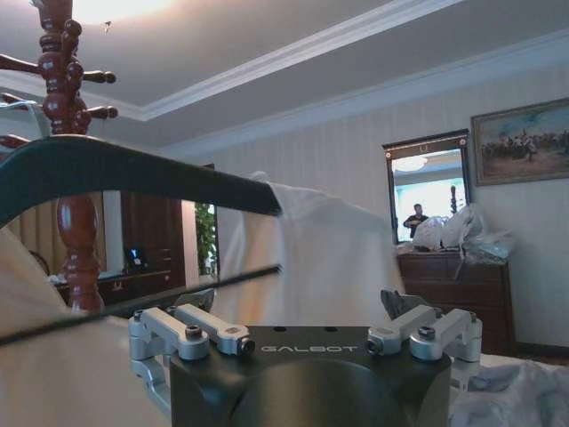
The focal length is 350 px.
Question: What is the distance between the camera and the surface at [470, 406]? [meters] Number only.
Answer: 0.81

Question: Which is the far one, the surface at [96, 182] or the surface at [540, 140]?
Answer: surface at [540, 140]

Question: what depth is the surface at [450, 197] at
[meters] Number only.
Answer: 3.05

Question: Seen from the camera, which is farther off, the surface at [277, 76] or the surface at [347, 92]?
Answer: surface at [347, 92]

Question: Is the surface at [540, 319] at less than 4.4 meters from the camera? Write 1 for yes and 0 for no.
Answer: 1

